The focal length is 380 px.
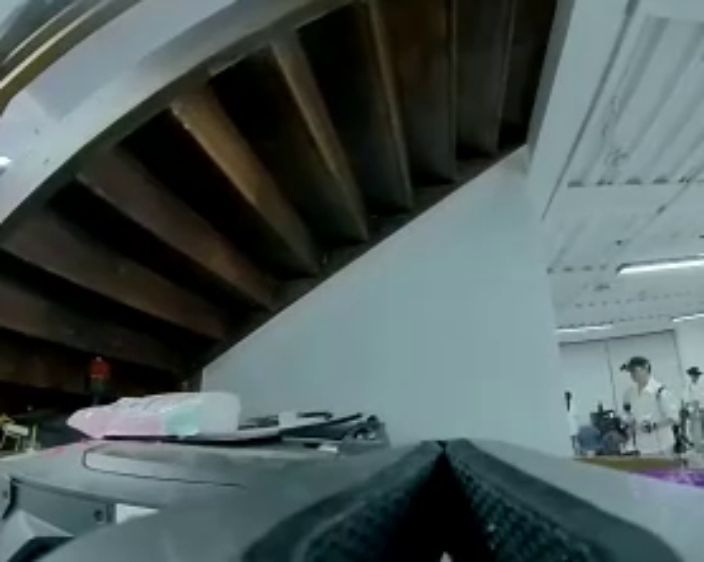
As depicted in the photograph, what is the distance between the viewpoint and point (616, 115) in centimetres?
175.4

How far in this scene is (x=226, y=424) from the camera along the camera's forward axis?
2.291ft

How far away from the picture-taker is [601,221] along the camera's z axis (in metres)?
2.930

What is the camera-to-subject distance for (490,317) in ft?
5.895

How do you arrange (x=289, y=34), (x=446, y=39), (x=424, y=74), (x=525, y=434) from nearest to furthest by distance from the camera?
(x=289, y=34) → (x=446, y=39) → (x=424, y=74) → (x=525, y=434)

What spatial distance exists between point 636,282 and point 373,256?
3771 mm

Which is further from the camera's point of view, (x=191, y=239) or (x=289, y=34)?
(x=191, y=239)

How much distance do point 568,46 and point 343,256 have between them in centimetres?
141.4

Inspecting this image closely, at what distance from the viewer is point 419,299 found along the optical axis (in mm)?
1873

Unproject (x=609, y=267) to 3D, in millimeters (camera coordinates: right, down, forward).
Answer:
(2806, -125, 3586)

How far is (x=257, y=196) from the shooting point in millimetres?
1281

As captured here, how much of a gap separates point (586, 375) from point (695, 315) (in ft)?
6.281

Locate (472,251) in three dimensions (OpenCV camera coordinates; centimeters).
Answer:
(61.6, -14.9, 188.9)

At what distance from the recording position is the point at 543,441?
158.7 centimetres

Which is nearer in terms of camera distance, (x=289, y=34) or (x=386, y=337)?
(x=289, y=34)

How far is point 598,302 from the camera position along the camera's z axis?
4.057 m

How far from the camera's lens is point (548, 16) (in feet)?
3.948

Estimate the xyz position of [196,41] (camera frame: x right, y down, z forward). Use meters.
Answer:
(-0.399, -0.566, 0.825)

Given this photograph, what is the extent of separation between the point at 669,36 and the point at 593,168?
1161 mm

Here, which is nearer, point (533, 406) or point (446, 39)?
point (446, 39)

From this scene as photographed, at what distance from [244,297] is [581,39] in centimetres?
178.2

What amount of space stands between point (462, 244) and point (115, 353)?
1671 millimetres

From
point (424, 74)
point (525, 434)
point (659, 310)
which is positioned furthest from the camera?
point (659, 310)
